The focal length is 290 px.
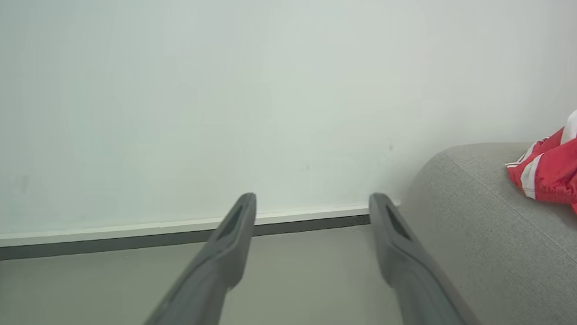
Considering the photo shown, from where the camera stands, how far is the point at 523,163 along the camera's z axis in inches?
16.10

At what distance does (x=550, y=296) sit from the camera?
0.311m

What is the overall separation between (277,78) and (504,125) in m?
0.633

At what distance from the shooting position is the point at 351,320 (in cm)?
53.2

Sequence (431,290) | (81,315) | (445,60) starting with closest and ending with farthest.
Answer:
(431,290) < (81,315) < (445,60)

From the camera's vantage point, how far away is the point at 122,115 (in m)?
0.503

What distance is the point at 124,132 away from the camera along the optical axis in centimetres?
51.7

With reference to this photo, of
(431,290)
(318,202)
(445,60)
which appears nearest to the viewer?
(431,290)

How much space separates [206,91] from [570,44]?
2.803ft

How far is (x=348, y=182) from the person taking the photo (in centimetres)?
68.9

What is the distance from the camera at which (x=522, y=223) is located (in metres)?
0.372

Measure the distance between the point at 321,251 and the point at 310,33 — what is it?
48.0 centimetres

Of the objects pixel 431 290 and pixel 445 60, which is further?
pixel 445 60

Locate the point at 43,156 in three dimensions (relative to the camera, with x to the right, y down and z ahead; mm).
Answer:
(-420, -10, 503)

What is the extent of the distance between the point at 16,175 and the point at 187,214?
0.297m

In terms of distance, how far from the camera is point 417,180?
22.27 inches

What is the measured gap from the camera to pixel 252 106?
21.48 inches

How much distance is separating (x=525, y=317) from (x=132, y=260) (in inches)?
28.41

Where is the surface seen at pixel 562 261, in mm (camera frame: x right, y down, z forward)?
(360, 128, 318)

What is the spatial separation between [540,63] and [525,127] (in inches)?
7.15

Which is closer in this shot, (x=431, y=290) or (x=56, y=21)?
(x=431, y=290)

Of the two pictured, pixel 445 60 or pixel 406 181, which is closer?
pixel 445 60

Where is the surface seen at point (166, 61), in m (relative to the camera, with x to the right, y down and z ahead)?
(-0.194, -0.161, 0.480)
